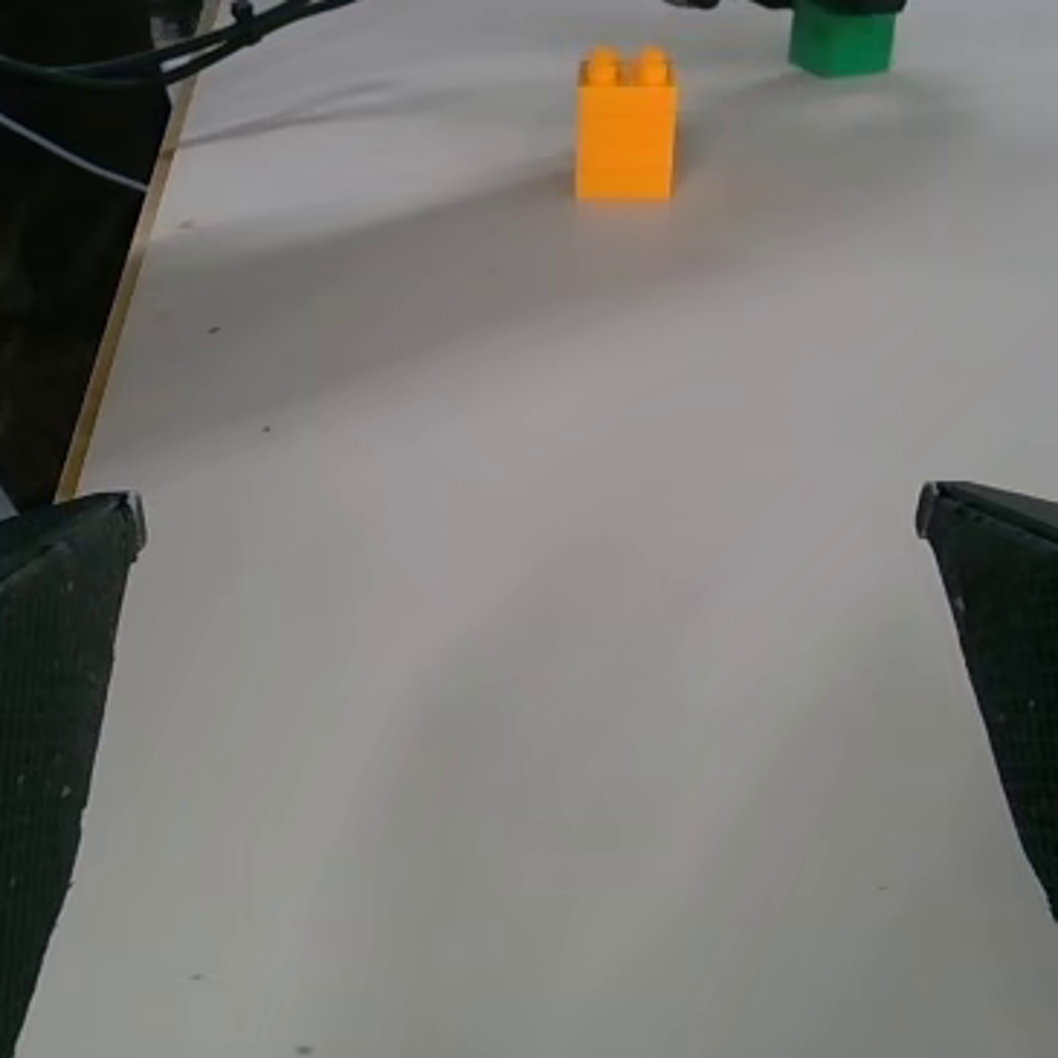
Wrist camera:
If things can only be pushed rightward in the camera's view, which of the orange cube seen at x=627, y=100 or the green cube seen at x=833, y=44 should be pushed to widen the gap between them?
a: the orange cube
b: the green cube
b
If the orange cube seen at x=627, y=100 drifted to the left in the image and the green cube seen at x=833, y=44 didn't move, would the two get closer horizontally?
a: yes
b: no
b
